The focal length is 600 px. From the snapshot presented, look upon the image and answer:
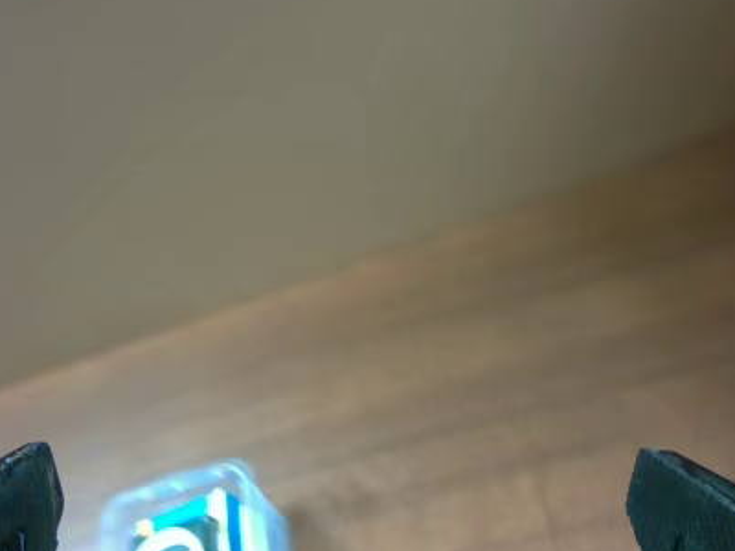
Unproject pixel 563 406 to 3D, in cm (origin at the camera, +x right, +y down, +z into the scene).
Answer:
(17.3, 11.6, 53.3)

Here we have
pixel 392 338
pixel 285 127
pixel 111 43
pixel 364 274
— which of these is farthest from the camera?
pixel 364 274

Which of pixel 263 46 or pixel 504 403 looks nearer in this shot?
pixel 263 46

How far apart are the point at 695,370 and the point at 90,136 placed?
0.559 meters

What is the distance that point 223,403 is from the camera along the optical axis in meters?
0.643

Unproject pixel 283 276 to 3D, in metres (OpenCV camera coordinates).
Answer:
(-0.096, 0.001, 0.683)

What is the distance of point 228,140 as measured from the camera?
0.534 metres

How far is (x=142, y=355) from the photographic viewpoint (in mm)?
720

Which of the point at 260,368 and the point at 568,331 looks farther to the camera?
the point at 260,368

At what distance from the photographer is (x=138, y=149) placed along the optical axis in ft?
1.713

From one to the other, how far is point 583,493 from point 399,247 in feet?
1.043

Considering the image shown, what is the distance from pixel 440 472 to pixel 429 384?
0.285ft

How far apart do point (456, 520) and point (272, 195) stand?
1.120 ft

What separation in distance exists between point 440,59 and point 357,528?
0.413 m

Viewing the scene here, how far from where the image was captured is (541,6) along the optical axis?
0.496 metres

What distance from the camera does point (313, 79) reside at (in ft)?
1.659

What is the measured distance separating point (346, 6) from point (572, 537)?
0.451 metres

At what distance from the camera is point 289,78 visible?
500 millimetres

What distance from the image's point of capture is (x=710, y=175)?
0.639 m

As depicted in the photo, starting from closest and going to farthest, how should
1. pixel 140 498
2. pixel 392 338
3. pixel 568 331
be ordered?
pixel 140 498 < pixel 568 331 < pixel 392 338

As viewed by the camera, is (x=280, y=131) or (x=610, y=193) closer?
(x=280, y=131)

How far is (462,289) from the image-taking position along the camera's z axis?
25.30 inches

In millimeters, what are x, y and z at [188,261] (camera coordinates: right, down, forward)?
(-192, -15, 636)
